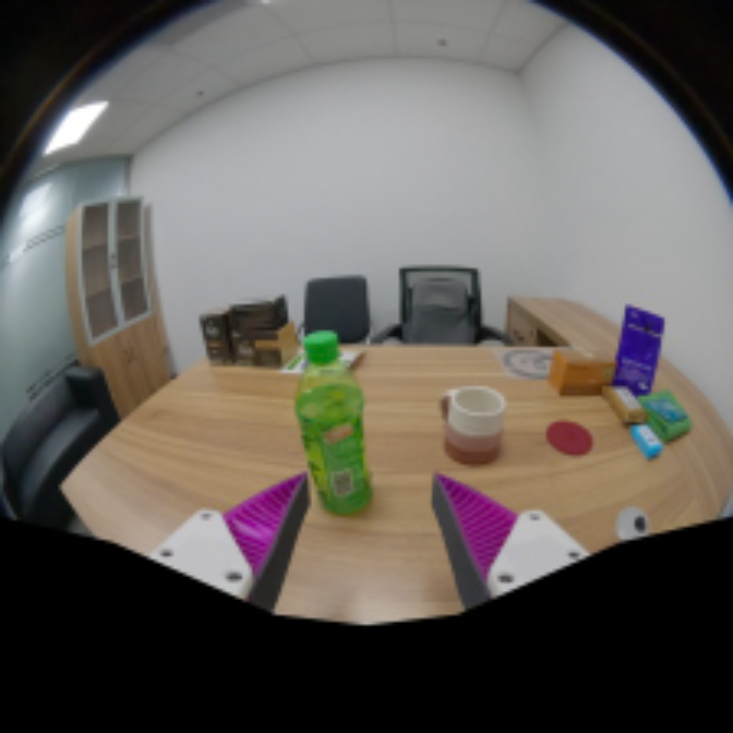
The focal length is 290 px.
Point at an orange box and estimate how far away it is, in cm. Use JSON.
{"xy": [571, 371], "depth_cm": 43.3}
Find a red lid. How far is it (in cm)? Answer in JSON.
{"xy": [571, 440], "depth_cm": 34.0}
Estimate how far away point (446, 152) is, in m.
1.314
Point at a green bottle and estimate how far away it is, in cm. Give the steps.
Pixel: (328, 404)
Endpoints: (303, 425), (362, 419)
Size in pixels = √((362 - 303)² + (425 - 419)²) = 59 px
Real size ≈ 4.7 cm
Distance from the camera = focal length · real size / size in pixels = 290 · 4.7 / 59 = 23.1 cm
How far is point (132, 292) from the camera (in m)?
1.803
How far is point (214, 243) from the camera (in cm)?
175.0
